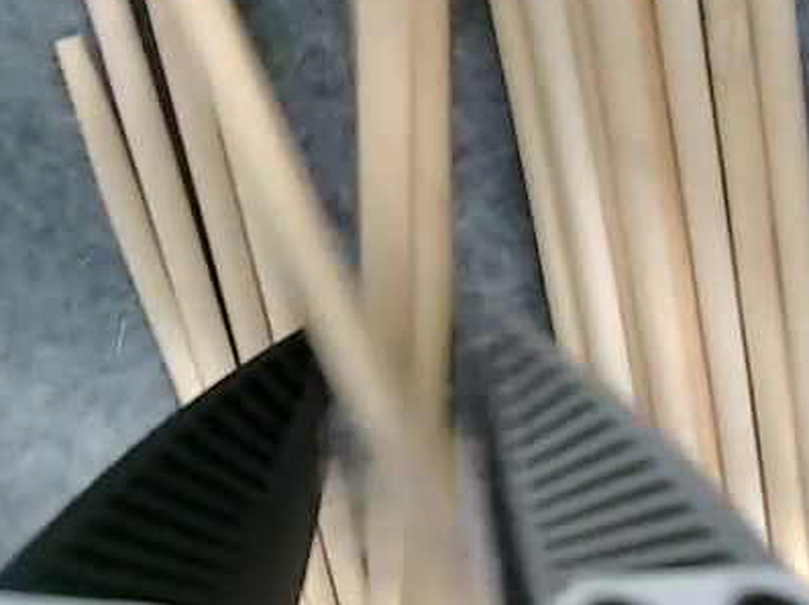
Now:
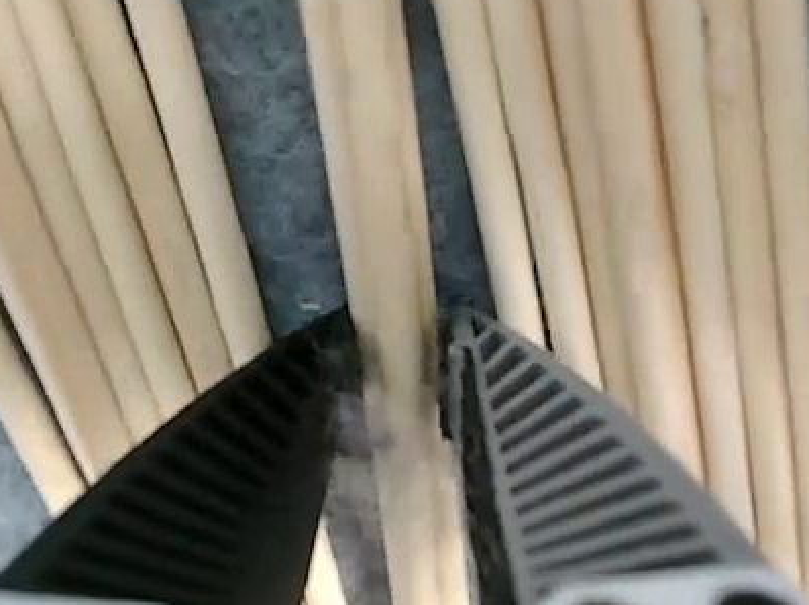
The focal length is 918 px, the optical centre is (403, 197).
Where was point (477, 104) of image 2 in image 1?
[530, 77]
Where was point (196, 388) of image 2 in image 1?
[275, 327]
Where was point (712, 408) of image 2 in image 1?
[728, 362]
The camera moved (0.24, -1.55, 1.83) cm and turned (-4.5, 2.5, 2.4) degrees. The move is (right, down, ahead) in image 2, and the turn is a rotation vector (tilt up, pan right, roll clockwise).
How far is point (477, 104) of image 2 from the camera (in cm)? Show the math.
Same point in image 1: (530, 77)
Lens distortion: small
With the camera's turn undone = (530, 77) rotated by (4.5, -2.5, -2.4) degrees = (484, -1)
Parallax in y = -1 - 104 = -105 px
Pixels from centre = -1 - 197 = -198 px
Depth = (focal length * move down - pixels from centre * move ahead) / parallax = (918 * (-1.55) - (-198) * 1.83) / (-105) = (-1422.9 - (-362.34)) / (-105) = -1060.56 / (-105) = 10.1 cm
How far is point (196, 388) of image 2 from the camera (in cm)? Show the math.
Same point in image 1: (275, 327)
Lens distortion: small
With the camera's turn undone = (275, 327) rotated by (4.5, -2.5, -2.4) degrees = (239, 261)
Parallax in y = 261 - 388 = -127 px
Pixels from centre = 261 - 197 = 64 px
Depth = (focal length * move down - pixels from centre * move ahead) / parallax = (918 * (-1.55) - 64 * 1.83) / (-127) = (-1422.9 - 117.12) / (-127) = -1540.02 / (-127) = 12.1 cm
